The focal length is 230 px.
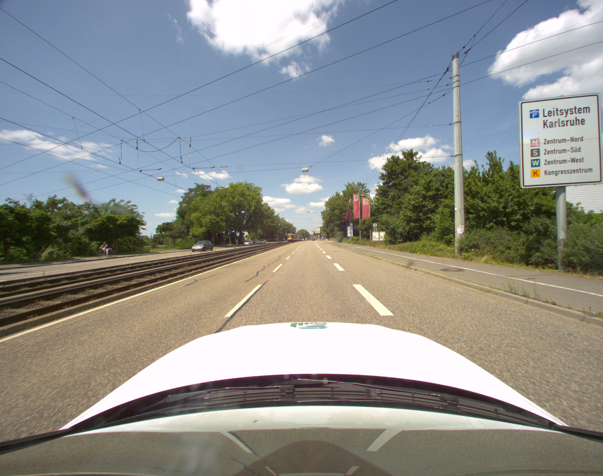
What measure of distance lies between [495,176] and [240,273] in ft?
62.5

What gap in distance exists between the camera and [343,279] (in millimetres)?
8035

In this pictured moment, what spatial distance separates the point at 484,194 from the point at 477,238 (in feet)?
22.7

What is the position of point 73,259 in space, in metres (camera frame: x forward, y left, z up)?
(22.95, 23.64, -2.25)

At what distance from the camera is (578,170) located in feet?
24.9

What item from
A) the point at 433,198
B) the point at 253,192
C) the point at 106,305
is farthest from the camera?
the point at 253,192

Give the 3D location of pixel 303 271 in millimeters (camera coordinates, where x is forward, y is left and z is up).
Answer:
(9978, 112, -1534)

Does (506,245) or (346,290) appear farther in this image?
(506,245)

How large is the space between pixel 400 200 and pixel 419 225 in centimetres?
851

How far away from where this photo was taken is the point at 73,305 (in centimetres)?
556

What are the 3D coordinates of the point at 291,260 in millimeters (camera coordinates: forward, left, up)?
(14959, 961, -1582)

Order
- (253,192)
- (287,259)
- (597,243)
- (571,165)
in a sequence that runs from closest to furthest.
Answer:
(597,243) < (571,165) < (287,259) < (253,192)

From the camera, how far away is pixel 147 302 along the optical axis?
556cm

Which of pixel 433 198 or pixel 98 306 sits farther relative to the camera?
pixel 433 198

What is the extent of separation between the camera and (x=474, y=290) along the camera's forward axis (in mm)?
6106

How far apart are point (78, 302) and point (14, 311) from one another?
1.23 metres

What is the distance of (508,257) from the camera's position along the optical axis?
9.45 meters

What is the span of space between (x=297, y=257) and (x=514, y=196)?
15.6 m

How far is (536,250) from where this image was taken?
349 inches

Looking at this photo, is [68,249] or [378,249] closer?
[378,249]

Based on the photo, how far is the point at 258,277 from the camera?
8.81 m

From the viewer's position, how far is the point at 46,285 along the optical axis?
8.73 metres

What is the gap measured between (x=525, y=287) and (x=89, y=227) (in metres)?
36.8
